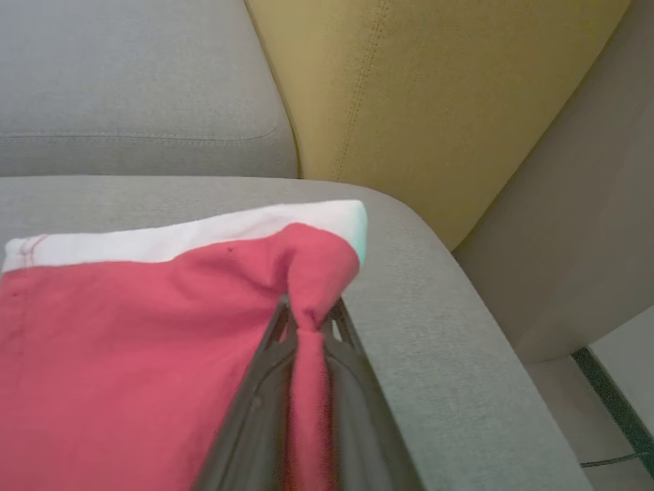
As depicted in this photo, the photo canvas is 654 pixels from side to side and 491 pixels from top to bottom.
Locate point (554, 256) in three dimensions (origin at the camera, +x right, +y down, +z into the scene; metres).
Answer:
(0.323, 0.016, 0.490)

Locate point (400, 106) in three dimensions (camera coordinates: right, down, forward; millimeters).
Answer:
(79, -150, 380)

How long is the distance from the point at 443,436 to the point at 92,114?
18.57 inches

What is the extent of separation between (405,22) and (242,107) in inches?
9.19

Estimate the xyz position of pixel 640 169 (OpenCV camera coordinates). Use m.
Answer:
(0.353, -0.086, 0.393)

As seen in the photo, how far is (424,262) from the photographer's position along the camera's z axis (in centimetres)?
30.1

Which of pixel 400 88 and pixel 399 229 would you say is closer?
pixel 399 229

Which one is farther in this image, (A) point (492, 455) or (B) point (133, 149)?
(B) point (133, 149)

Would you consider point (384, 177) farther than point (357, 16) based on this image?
Yes

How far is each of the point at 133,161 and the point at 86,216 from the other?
173mm

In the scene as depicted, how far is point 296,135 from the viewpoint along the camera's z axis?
1.666 ft

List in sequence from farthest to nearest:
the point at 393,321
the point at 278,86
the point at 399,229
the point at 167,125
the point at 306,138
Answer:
1. the point at 278,86
2. the point at 306,138
3. the point at 167,125
4. the point at 399,229
5. the point at 393,321

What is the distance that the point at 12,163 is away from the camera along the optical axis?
348 mm

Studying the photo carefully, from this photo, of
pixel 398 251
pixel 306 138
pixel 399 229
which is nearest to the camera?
pixel 398 251

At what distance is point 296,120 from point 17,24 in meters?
0.456

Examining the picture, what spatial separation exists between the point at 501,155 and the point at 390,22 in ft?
0.746

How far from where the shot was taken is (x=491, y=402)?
0.213 metres

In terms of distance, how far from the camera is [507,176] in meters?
0.488

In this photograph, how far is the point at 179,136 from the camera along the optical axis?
40.3 cm

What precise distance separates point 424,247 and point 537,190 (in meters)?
0.290

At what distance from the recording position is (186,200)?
0.285m

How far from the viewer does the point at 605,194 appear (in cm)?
42.6

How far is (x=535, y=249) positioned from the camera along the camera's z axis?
0.515 metres
